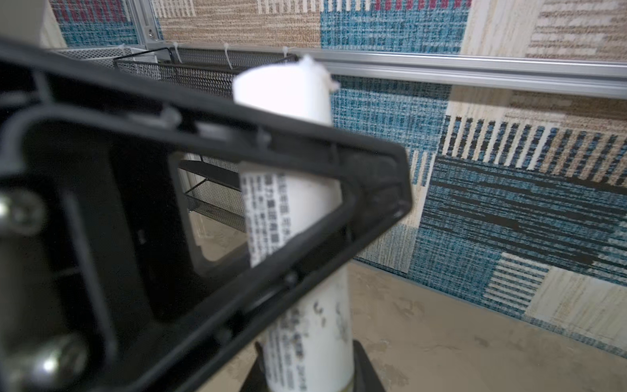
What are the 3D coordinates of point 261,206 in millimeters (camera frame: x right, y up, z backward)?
(-11, -2, -58)

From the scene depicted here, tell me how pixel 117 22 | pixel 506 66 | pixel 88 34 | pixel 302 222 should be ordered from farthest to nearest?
pixel 117 22, pixel 88 34, pixel 506 66, pixel 302 222

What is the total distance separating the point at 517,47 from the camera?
347 millimetres

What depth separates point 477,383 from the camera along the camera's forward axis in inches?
15.28

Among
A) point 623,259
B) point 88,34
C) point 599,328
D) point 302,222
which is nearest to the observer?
point 302,222

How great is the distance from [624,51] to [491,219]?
9.59 inches

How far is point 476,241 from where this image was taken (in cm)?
48.2

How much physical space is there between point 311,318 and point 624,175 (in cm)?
50.5

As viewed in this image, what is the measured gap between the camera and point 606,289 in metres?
0.42

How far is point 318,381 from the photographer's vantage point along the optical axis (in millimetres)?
61

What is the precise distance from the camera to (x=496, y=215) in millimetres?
450

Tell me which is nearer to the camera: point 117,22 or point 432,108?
point 432,108

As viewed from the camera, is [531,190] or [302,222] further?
[531,190]

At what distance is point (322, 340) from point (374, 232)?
0.03m

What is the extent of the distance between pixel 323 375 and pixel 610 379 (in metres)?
0.59

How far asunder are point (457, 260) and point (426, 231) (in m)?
0.08

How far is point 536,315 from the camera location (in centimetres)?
48.2

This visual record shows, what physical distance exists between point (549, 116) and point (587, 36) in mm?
86

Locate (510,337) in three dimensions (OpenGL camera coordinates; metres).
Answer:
(0.331, -0.224, -0.445)

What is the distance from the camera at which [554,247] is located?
42.8 cm

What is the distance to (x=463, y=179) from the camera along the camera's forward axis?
451mm

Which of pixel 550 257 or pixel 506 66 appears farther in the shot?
pixel 550 257

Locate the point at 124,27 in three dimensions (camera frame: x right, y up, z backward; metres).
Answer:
(-0.408, 0.338, -0.588)
